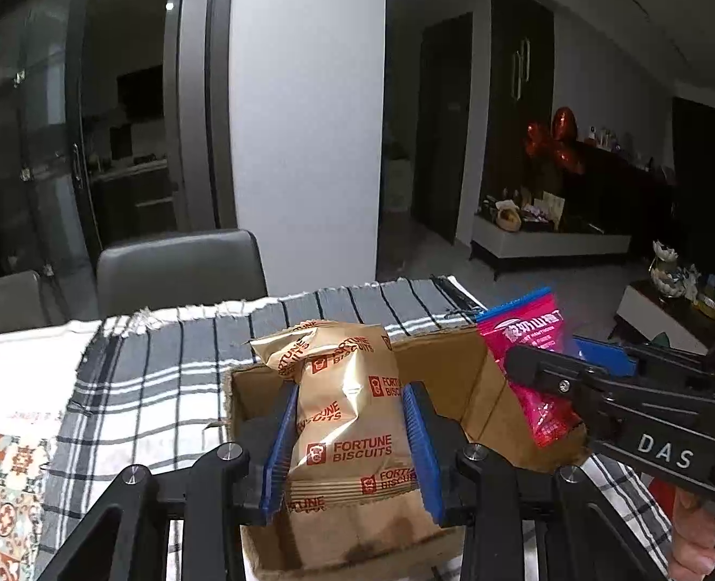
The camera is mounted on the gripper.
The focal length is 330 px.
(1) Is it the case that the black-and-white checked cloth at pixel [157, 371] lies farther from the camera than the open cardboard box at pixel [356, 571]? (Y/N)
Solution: Y
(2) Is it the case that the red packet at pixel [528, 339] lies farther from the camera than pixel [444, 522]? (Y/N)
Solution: Y
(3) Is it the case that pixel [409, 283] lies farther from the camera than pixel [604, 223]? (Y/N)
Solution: N
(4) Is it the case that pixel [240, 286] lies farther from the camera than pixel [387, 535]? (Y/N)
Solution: Y
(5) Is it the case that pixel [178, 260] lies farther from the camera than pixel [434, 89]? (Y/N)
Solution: N
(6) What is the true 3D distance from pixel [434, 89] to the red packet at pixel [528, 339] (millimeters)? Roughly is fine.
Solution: 3283 mm
